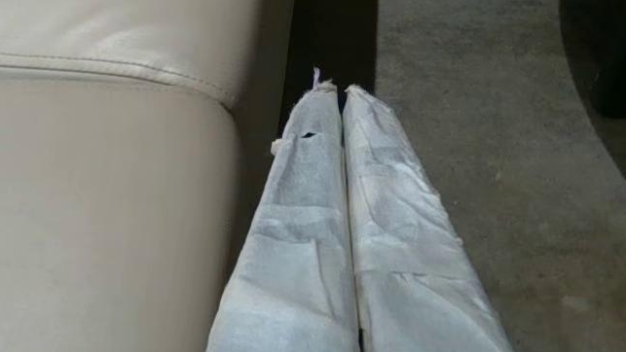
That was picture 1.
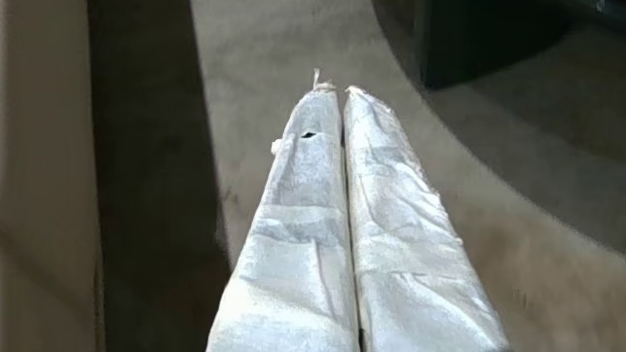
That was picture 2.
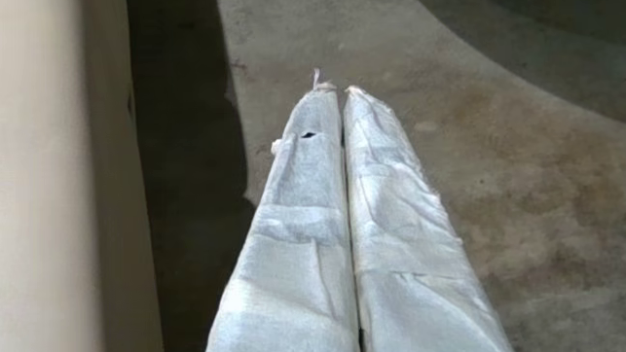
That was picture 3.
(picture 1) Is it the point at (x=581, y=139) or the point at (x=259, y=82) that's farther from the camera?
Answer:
It would be the point at (x=581, y=139).
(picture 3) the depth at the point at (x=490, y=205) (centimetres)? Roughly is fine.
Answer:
Approximately 81 cm.
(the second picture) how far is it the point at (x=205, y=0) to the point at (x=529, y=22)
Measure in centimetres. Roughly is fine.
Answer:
~48 cm
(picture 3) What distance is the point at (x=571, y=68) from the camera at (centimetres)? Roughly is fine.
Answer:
Estimated at 92 cm.
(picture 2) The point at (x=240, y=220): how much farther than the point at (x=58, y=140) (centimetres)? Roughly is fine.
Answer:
The point at (x=240, y=220) is 30 cm farther back.
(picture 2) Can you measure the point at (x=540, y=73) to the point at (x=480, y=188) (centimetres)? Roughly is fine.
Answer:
That's roughly 22 cm.
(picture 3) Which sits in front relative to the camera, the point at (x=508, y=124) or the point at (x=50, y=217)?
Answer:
Closer: the point at (x=50, y=217)
